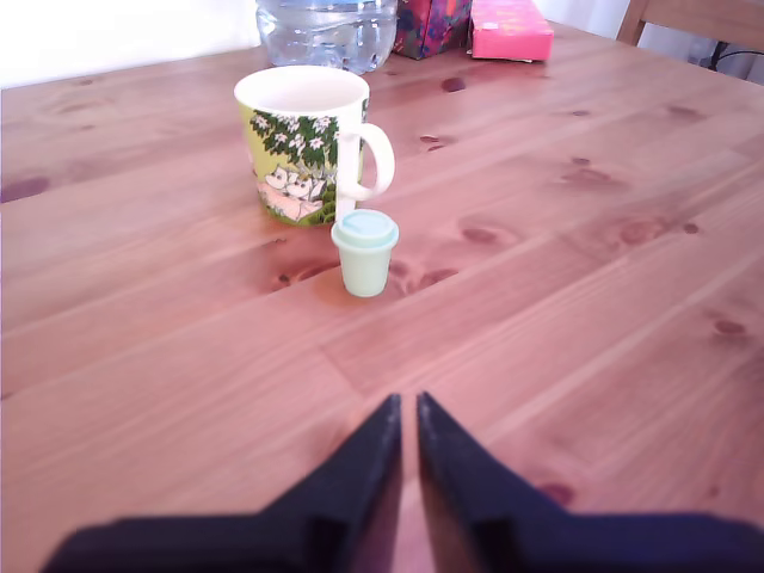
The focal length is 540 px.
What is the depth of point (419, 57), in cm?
63.7
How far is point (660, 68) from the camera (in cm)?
64.3
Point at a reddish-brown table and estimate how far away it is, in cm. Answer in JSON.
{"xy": [597, 275], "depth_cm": 33.3}
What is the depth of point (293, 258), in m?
0.336
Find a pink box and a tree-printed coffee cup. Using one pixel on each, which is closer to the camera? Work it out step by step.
Pink box: at (512, 29), depth: about 62.3 cm
Tree-printed coffee cup: at (300, 143), depth: about 32.1 cm
Compare the depths: 32.1 < 62.3
Closer: tree-printed coffee cup
